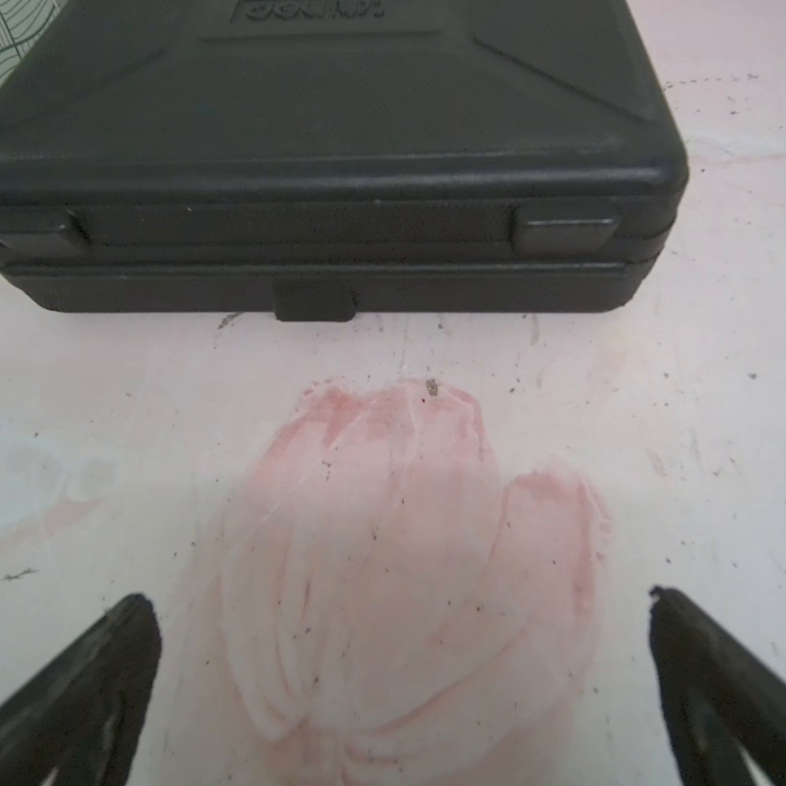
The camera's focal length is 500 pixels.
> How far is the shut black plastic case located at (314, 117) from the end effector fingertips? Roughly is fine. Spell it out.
Thirteen centimetres
